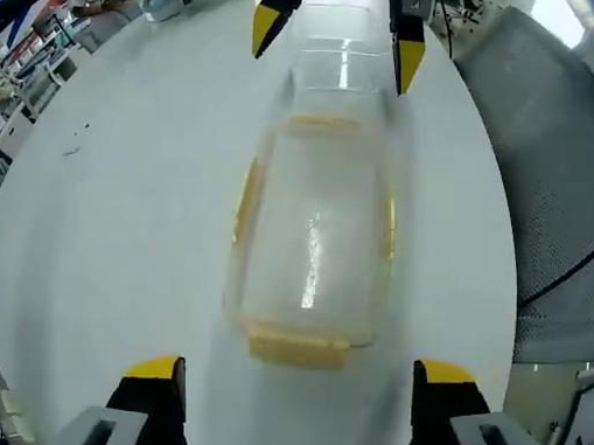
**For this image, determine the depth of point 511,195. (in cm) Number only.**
19.6

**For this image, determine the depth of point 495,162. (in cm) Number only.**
19.5

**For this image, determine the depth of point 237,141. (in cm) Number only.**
21.7

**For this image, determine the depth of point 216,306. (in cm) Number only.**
15.9

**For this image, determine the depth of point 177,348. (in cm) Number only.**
14.8

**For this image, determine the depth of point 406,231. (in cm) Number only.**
17.1

